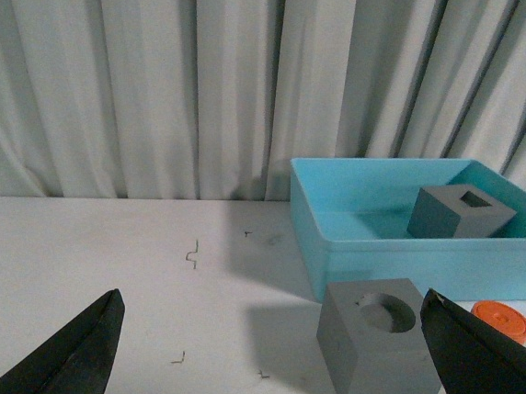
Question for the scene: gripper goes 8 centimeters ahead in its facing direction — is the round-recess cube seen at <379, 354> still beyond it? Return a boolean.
true
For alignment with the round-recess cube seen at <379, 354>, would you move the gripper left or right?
Right for the round-recess cube seen at <379, 354>.
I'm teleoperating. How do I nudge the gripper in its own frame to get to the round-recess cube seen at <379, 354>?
Move 11.3 centimeters to the right, 17.8 centimeters down and 12.5 centimeters forward.
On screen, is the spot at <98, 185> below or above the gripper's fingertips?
In the photo, the spot at <98, 185> is above the gripper's fingertips.
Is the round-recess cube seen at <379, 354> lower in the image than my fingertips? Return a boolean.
True.
